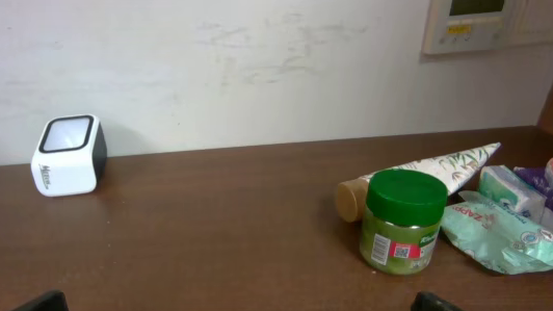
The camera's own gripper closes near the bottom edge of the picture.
**How far across, left or right, is the tube near (x=453, y=167) from the jaws? A rough figure will do. Tell me briefly.**
Roughly 10 inches to the right for the tube near (x=453, y=167).

**Please estimate the fingertips' distance from the green-lidded jar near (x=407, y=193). A rough figure will do. Tell me briefly.**
10 inches away.

**Robot, how far forward along the tool axis is the tube near (x=453, y=167) from your fingertips? A rough figure will do. Tell me briefly.**
Around 12 inches forward.

